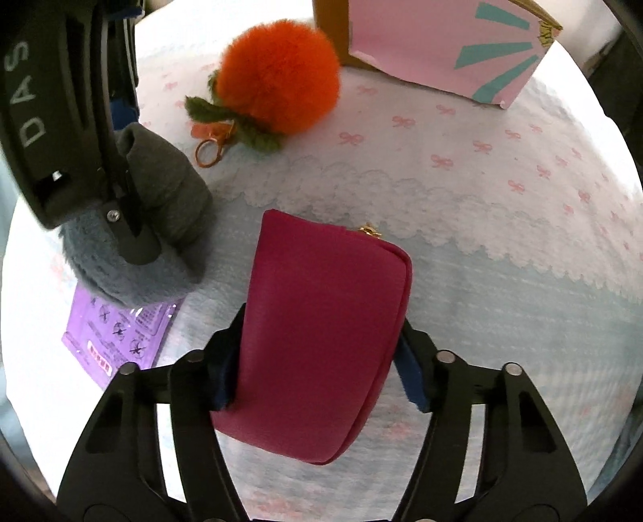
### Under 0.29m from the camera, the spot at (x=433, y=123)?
yes

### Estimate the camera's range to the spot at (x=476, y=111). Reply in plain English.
The camera sees the spot at (x=476, y=111) at a depth of 0.158m.

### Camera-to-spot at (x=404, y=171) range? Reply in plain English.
The distance from the camera to the spot at (x=404, y=171) is 0.146m.

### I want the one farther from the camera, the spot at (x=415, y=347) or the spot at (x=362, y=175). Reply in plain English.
Of the pair the spot at (x=415, y=347) and the spot at (x=362, y=175), the one farther out is the spot at (x=362, y=175).

